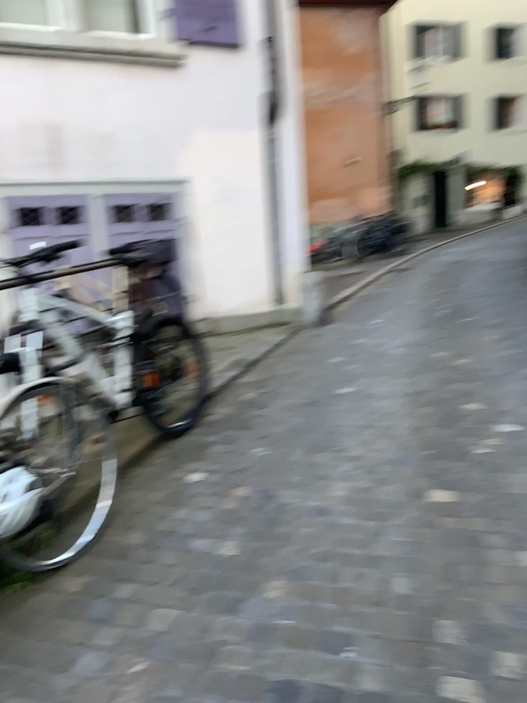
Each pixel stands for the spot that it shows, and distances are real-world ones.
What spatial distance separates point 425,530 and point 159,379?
5.19 feet

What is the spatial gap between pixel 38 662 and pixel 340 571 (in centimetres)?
102

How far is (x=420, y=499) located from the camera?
2.57 metres

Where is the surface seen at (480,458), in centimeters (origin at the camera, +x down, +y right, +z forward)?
(58, 110, 294)

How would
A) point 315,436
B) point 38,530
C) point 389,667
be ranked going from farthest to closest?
point 315,436 > point 38,530 > point 389,667

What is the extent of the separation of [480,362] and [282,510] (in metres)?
2.62

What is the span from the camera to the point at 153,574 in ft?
7.02

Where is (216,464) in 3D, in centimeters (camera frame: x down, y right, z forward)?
(63, -24, 305)

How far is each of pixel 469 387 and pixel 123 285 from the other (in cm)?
242

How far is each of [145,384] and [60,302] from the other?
0.66 meters

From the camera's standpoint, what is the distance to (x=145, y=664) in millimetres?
1702

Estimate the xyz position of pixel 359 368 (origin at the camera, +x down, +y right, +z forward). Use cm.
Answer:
(19, 78, 466)

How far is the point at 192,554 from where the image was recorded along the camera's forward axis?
2.25 m

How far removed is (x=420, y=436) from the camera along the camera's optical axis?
3262 mm

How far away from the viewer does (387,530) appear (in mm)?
2340

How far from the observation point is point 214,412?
3846 mm

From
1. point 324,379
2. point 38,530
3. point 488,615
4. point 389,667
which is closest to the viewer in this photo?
point 389,667

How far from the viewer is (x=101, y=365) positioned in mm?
2826

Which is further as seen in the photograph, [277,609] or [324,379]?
[324,379]

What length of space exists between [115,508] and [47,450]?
1.91 feet

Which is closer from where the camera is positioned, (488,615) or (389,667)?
(389,667)

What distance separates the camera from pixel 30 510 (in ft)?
7.11
